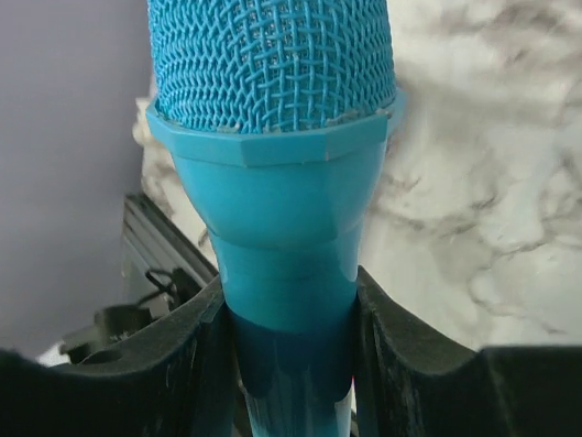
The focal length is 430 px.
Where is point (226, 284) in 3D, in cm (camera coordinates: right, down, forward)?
(-1.6, 1.6, 10.7)

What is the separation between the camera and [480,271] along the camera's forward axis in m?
0.256

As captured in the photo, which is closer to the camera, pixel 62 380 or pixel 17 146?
pixel 62 380

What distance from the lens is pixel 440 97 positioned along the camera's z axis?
26.5 centimetres

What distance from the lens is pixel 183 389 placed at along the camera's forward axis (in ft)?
0.238

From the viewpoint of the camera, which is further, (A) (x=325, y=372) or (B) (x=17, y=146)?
(B) (x=17, y=146)

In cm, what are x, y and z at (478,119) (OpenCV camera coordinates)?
(11.0, -5.8, 24.7)

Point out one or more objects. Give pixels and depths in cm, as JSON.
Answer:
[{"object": "blue microphone", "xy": [279, 226], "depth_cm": 8.7}]

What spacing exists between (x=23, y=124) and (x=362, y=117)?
0.613 m

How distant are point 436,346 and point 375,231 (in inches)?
9.53

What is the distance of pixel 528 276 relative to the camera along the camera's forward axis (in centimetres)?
23.3

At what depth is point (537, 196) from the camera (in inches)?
8.88

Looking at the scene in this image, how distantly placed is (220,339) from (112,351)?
0.026m

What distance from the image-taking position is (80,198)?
0.654 meters

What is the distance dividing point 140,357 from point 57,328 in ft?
2.512

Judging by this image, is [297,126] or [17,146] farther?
[17,146]

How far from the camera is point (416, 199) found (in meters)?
0.286

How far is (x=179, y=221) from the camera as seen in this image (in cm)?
56.6
